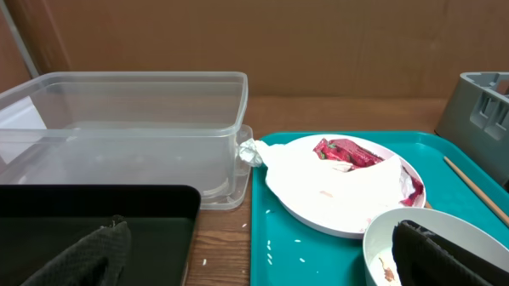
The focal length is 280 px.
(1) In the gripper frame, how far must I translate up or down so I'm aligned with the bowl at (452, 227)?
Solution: 11.2 cm down
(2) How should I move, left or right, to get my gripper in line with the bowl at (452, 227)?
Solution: right
